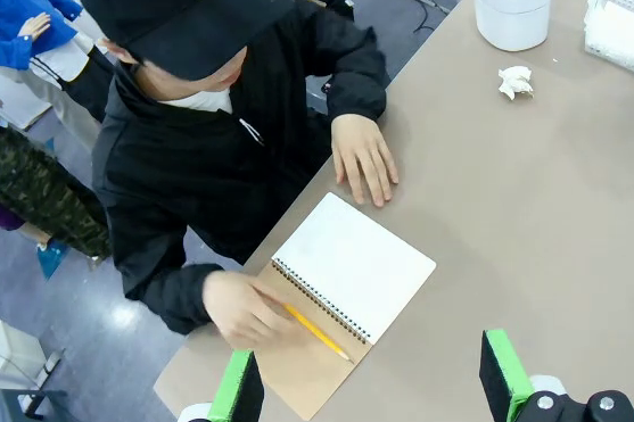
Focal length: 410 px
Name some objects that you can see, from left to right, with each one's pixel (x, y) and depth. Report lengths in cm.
- spiral notebook: [346, 273], 58.3 cm
- crumpled white paper: [516, 79], 61.8 cm

